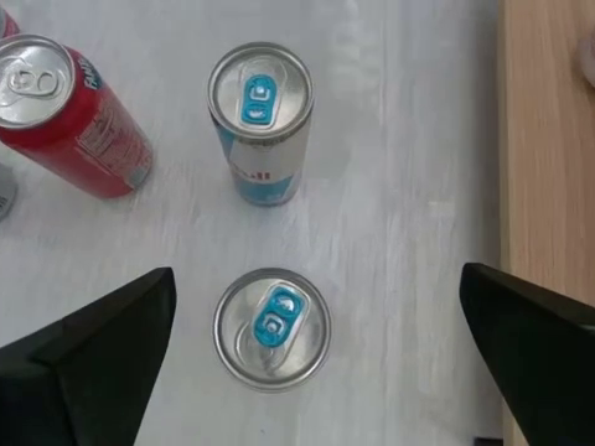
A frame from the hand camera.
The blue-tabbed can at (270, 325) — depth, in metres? Maybe 0.172 metres.
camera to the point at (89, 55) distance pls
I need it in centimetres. It's about 34.3 centimetres away.
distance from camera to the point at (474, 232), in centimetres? That's 32.8 centimetres.
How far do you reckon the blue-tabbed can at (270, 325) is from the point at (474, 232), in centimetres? roughly 22.1 centimetres
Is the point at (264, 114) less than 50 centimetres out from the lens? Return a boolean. True
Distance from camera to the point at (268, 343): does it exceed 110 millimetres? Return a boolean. True
